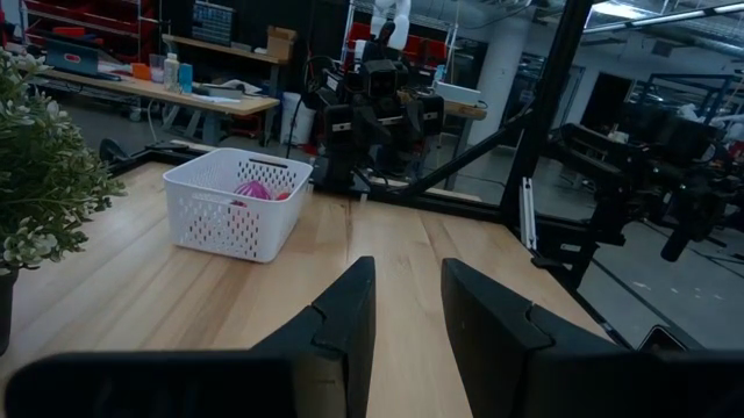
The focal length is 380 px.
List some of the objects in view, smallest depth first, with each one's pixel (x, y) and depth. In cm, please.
- green potted plant: [51, 184], 22.6 cm
- white plastic basket: [205, 213], 42.9 cm
- laptop: [64, 53], 180.1 cm
- red object: [70, 31], 190.1 cm
- clear plastic bottle: [171, 64], 194.3 cm
- blue container: [185, 70], 197.2 cm
- red object: [140, 70], 212.5 cm
- cardboard box: [280, 41], 396.0 cm

